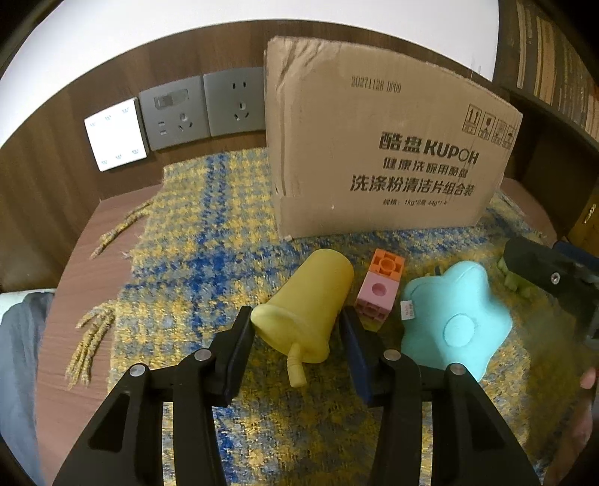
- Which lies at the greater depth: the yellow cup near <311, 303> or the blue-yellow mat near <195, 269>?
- The blue-yellow mat.
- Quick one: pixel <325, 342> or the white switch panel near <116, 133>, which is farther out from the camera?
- The white switch panel near <116, 133>.
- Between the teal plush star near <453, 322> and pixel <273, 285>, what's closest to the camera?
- The teal plush star near <453, 322>.
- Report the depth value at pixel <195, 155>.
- About 267 mm.
